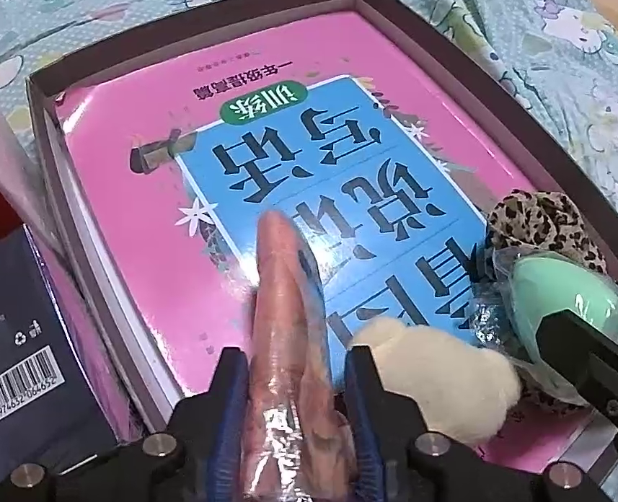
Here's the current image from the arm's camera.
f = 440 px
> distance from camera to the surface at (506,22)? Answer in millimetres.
Maybe 293 mm.
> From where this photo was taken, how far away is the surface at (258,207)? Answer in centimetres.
It's 19.7 cm away.
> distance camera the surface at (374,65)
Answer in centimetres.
It's roughly 25.3 cm from the lens.
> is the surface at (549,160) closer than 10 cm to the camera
no
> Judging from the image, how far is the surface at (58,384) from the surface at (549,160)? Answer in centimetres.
They're about 24.2 cm apart.
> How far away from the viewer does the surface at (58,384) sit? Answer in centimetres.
It's about 10.0 cm away.
